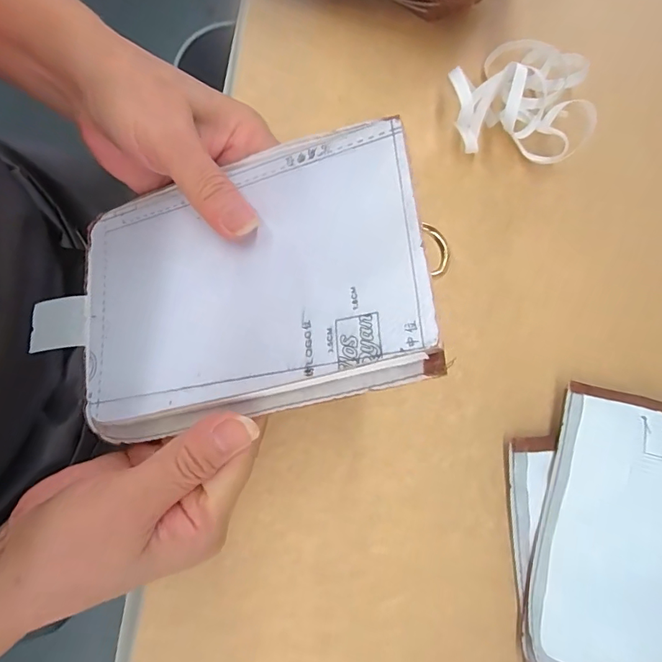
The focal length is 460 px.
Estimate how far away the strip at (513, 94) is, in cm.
35.6
